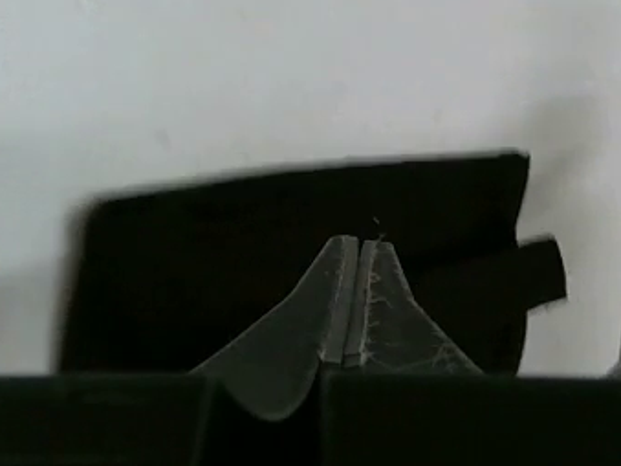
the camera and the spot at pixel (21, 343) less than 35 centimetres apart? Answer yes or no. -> yes
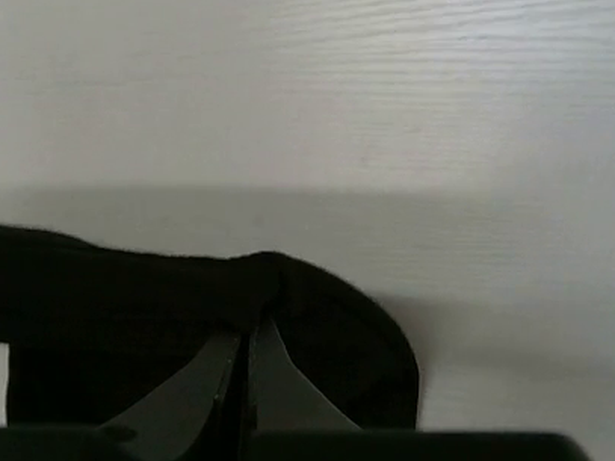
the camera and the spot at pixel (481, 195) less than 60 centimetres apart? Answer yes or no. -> yes
